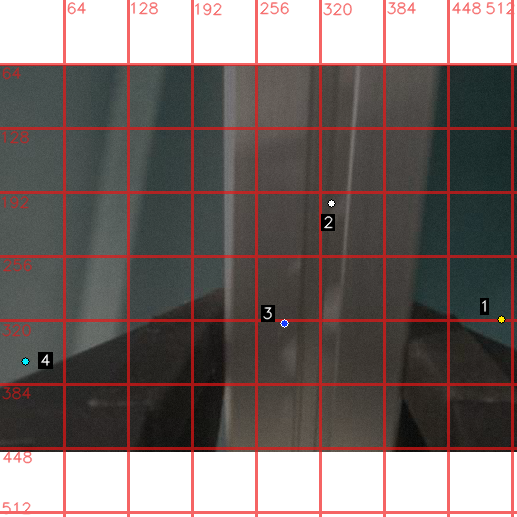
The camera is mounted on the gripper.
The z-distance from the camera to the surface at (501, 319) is 0.26m.
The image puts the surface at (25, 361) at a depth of 0.27m.
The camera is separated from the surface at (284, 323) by 0.12m.
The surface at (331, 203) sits 0.11m from the camera.
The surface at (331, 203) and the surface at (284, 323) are 0.02m apart.
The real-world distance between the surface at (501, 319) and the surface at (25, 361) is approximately 0.17m.
